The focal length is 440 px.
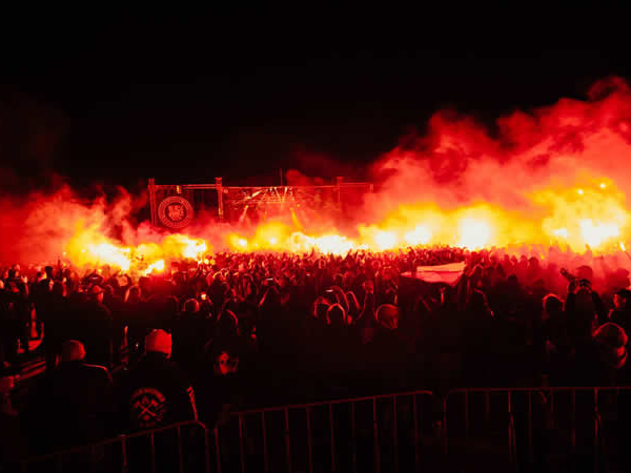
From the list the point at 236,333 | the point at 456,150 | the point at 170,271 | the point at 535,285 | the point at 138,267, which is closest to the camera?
the point at 236,333

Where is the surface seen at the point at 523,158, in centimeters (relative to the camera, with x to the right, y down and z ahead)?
(1127, -425, 2315)

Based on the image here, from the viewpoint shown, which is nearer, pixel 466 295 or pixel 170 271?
pixel 466 295

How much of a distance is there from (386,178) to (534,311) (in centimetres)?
2411

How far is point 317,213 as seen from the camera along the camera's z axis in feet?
97.9

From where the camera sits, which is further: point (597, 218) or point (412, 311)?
point (597, 218)

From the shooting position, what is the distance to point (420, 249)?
1995cm

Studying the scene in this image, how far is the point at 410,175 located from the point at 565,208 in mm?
9837

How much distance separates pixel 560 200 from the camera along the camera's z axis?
22844 millimetres

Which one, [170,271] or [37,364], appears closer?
[37,364]

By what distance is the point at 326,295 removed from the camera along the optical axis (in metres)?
8.09

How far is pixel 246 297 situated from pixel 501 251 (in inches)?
536

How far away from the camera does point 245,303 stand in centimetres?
788

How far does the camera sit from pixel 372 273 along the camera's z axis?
1192 cm

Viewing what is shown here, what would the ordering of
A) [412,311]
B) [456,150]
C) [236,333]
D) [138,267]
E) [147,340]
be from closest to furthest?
[147,340], [236,333], [412,311], [138,267], [456,150]

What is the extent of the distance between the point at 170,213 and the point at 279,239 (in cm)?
722

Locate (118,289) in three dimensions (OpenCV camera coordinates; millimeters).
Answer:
(-4416, 1194, 10108)

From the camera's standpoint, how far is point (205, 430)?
3511 mm

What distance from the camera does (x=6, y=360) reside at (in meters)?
9.27

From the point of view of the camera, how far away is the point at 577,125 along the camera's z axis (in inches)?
785

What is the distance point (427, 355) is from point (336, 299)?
319cm

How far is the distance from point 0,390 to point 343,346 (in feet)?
10.1

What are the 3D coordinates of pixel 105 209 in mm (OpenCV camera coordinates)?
(-12433, -1594, 26788)
